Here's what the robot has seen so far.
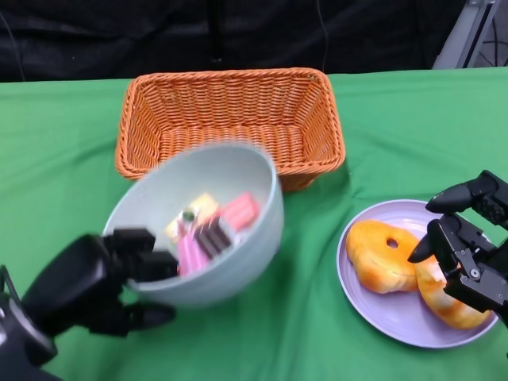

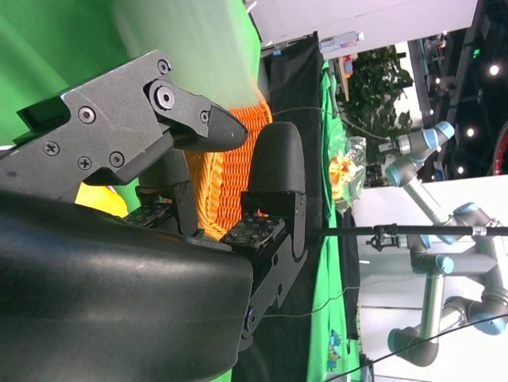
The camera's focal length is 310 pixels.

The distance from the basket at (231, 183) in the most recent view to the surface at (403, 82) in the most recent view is 420 centimetres.
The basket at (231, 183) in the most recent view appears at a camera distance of 53 centimetres.
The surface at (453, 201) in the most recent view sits 171 centimetres from the camera.
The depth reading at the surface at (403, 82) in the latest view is 399 centimetres.
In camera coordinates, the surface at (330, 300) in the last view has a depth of 88 centimetres.
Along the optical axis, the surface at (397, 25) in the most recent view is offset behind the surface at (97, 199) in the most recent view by 204 centimetres.
